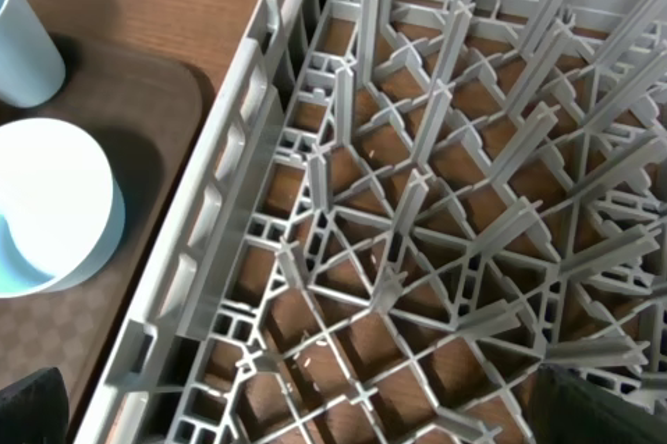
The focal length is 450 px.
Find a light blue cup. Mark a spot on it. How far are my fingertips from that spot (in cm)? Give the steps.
Where the fingertips would meet: at (299, 406), depth ~ 9.5 cm
Light blue cup: at (28, 209), depth ~ 32.8 cm
Forward = object depth - fingertip depth = 32.8 - 9.5 = 23.3 cm
Right of the fingertips ~ -19.9 cm
Down from the fingertips ~ -5.7 cm
Distance = sqrt(forward**2 + right**2 + down**2) = sqrt(23.3**2 + (-19.9)**2 + (-5.7)**2) = 31.2 cm
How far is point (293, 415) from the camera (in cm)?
27.5
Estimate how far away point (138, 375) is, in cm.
21.6
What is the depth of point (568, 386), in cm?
7.9
